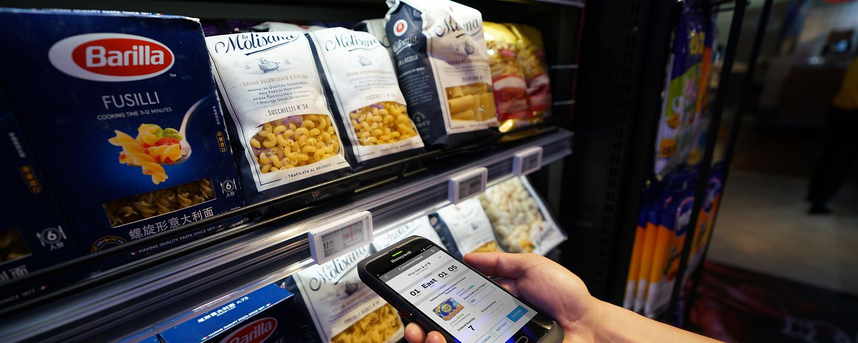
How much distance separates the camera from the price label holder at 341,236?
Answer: About 413 millimetres.
